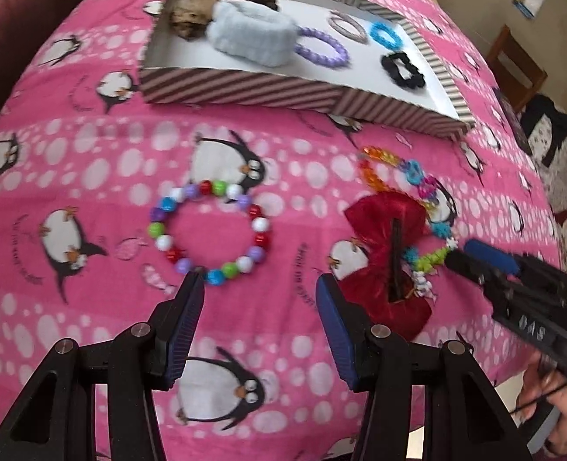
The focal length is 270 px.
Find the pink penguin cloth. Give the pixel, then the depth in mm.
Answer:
(88,175), 142 mm

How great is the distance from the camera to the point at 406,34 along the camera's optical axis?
296mm

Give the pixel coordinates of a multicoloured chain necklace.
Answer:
[415, 175]

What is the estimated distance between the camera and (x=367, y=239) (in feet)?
0.592

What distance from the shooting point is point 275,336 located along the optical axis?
151 millimetres

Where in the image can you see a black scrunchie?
(402, 68)

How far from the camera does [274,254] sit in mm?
166

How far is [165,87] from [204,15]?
0.102 metres

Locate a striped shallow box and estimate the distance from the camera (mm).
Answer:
(245, 90), 173 mm

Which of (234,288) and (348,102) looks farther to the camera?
(348,102)

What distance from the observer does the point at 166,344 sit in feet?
0.233

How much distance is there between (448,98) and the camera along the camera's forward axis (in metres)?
0.260

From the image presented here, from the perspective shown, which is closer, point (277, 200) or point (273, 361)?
point (273, 361)

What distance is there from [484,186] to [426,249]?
15.7cm

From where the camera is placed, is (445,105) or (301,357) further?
(445,105)

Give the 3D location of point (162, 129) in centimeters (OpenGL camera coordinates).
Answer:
(-8.3, 7.0, -16.4)

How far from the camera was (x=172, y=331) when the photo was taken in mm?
77

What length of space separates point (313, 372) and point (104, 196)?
0.564 feet

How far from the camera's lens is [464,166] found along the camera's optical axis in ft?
0.840

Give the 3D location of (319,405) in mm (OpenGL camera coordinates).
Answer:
(25, -111, -144)

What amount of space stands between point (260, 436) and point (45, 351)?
0.466 feet

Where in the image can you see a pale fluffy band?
[249, 33]

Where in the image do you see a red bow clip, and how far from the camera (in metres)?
(387, 256), 0.169 metres
